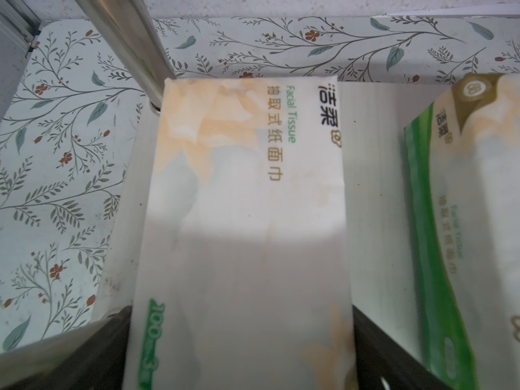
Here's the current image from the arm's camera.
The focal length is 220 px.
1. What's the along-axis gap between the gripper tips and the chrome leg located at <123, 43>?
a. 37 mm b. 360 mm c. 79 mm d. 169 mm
c.
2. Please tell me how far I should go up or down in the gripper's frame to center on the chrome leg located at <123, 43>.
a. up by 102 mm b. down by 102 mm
a.
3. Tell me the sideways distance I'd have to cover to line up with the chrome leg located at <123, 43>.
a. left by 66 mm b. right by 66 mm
a.
